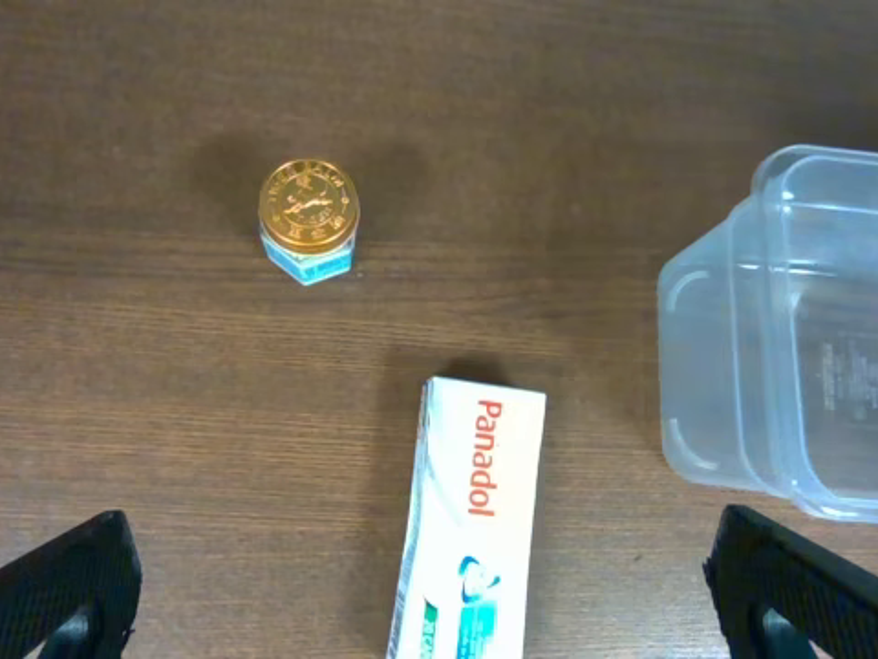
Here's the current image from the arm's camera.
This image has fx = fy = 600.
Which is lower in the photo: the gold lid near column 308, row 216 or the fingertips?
the fingertips
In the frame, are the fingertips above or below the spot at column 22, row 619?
above
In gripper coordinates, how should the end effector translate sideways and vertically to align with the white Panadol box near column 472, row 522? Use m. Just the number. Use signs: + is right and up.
0.017, -0.101
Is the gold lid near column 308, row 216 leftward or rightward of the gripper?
left
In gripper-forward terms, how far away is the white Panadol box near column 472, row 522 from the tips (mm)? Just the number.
109
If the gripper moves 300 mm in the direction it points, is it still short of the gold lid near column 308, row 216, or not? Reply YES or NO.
NO
